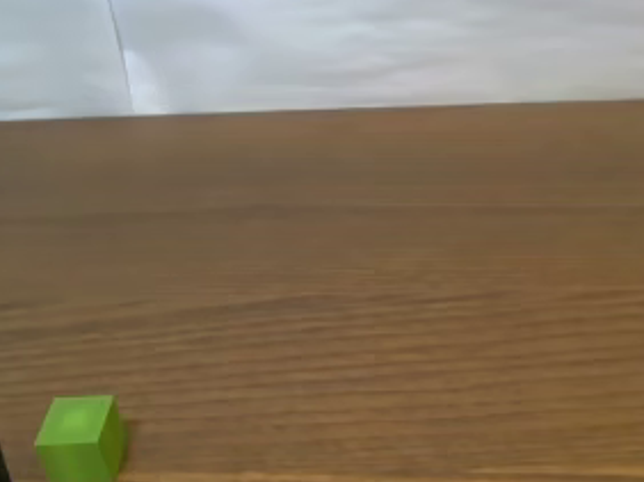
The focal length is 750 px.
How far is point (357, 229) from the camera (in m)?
0.479
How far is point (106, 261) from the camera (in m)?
0.460
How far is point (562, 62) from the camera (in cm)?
61.4
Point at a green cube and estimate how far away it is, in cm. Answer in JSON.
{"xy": [83, 432], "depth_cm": 30.9}
